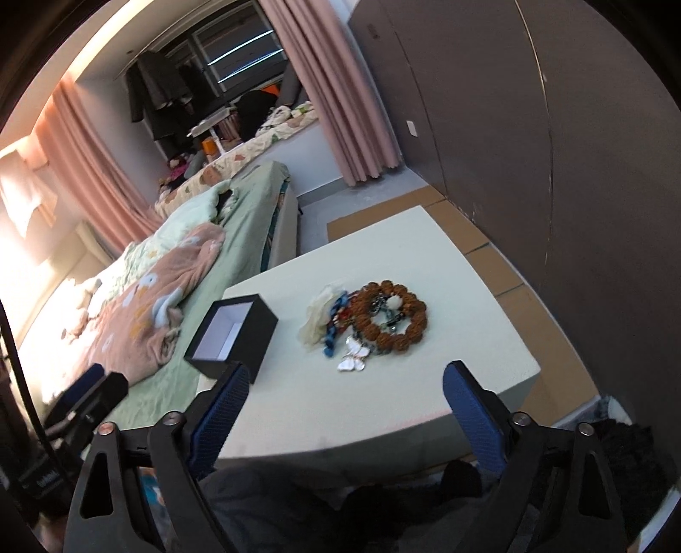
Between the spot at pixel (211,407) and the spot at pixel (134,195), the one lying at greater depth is the spot at pixel (134,195).
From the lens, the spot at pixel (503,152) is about 23 inches away.
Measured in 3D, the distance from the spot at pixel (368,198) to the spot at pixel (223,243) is 42 inches.
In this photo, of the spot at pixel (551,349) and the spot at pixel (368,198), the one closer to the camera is the spot at pixel (551,349).
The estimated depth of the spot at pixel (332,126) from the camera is 56 inches.
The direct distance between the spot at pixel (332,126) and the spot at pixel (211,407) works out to 68 inches.
